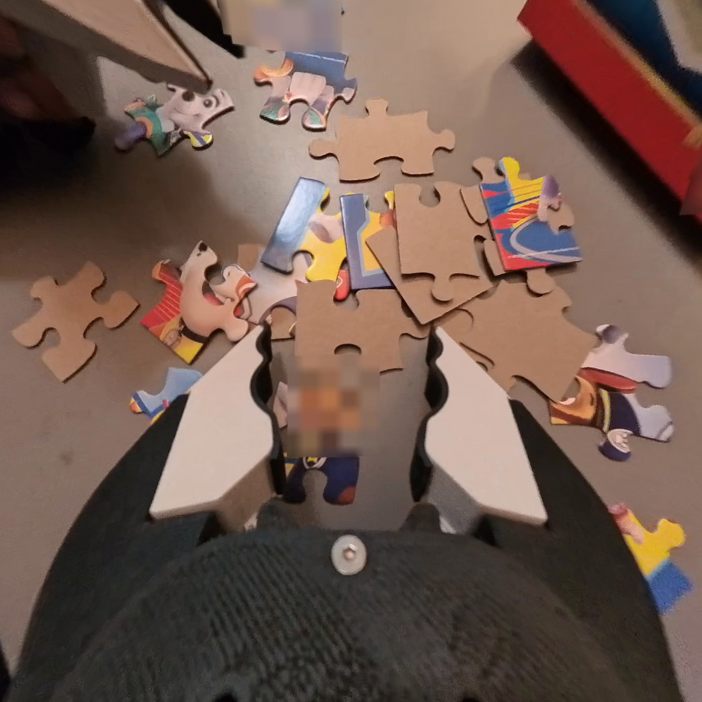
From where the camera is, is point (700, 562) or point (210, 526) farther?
point (700, 562)

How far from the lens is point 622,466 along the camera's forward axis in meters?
0.15

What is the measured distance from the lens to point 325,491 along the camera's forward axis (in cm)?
15.0

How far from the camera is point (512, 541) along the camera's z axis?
0.06 m

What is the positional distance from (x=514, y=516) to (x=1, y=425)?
0.25 metres

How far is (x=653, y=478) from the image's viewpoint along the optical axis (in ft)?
0.48

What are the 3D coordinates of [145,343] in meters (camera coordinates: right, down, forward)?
(-0.116, -0.004, 0.167)

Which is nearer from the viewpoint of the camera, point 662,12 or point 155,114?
point 662,12

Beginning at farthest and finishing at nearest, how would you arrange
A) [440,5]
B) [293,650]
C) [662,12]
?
1. [440,5]
2. [662,12]
3. [293,650]

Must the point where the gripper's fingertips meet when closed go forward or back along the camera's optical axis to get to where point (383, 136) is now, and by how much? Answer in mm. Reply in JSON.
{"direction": "forward", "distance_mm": 31}

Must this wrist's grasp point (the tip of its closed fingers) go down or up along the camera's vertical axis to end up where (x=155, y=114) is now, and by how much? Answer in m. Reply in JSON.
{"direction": "up", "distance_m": 0.139}

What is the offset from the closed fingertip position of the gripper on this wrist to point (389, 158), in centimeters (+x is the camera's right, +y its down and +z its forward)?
(2.4, -10.5, 3.0)

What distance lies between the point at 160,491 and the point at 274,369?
10.1 cm

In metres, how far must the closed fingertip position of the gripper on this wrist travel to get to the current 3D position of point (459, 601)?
0.12

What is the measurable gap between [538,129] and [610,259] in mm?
92

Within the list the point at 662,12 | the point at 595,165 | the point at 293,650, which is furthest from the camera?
the point at 595,165

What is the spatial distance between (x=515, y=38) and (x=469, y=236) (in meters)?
0.15

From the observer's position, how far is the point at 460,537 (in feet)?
0.17

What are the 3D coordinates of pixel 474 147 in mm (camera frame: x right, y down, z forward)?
(76, -126, 182)

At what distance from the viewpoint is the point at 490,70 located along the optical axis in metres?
0.19

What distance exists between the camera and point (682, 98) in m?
0.14

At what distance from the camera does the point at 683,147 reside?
0.486 ft

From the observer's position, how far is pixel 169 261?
0.566 ft

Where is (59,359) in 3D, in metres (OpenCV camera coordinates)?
(-0.164, 0.005, 0.165)

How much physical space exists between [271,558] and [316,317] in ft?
0.41
